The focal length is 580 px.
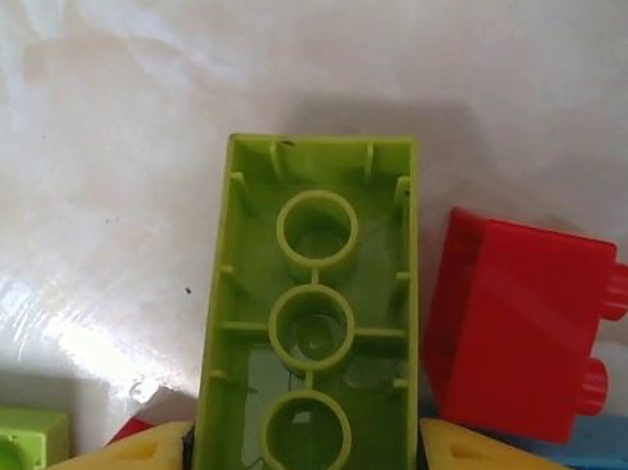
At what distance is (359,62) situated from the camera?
114mm

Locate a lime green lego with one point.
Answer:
[308, 351]

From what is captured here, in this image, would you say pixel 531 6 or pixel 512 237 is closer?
pixel 512 237

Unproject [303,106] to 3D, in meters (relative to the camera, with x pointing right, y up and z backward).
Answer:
(-0.002, 0.026, -0.116)

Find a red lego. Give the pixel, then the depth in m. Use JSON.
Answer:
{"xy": [521, 323], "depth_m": 0.087}

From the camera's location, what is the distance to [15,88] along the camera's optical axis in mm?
120

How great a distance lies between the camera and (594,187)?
11.3 cm

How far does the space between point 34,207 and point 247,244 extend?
53mm

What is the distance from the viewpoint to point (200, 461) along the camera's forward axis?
0.085m

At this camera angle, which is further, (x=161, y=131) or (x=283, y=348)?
(x=161, y=131)

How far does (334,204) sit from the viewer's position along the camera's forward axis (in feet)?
0.308

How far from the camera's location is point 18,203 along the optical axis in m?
0.122

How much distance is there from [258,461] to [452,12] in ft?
0.292

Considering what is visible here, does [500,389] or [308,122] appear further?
[308,122]

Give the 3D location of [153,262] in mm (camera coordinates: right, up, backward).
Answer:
(-34, -6, -121)

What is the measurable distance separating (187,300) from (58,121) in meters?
0.046

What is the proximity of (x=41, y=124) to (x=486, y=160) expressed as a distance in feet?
0.301

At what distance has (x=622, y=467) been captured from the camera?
0.099m

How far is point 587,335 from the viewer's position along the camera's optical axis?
86 millimetres
